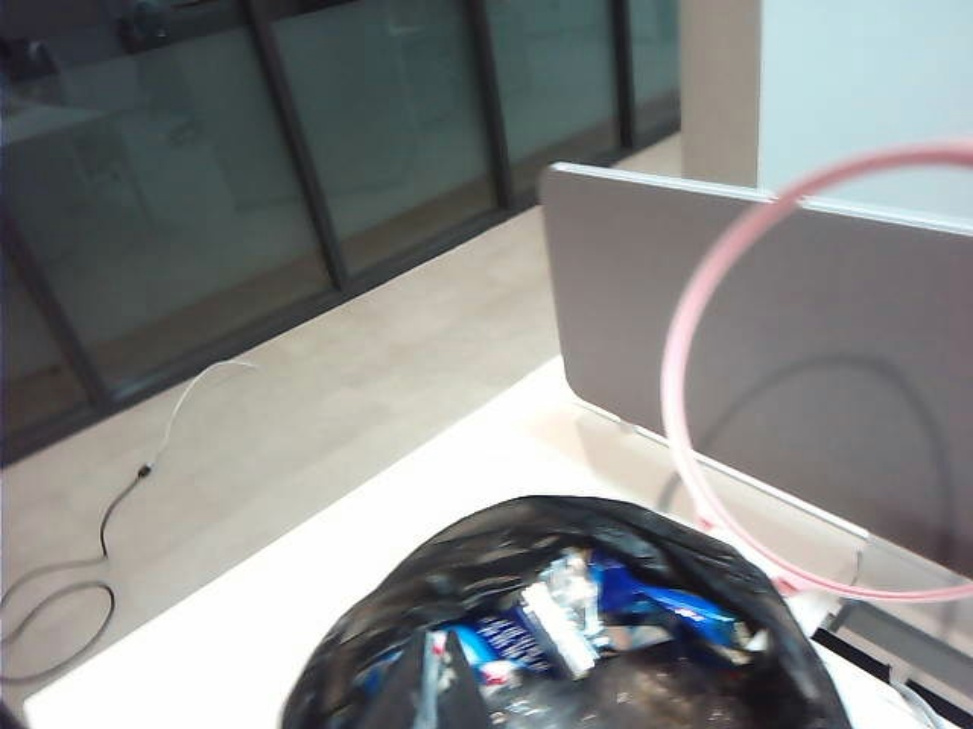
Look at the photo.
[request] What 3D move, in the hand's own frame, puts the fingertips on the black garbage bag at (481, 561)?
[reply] 3 millimeters left; 212 millimeters down; 207 millimeters forward.
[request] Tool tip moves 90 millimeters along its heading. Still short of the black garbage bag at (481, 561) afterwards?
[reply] Yes.
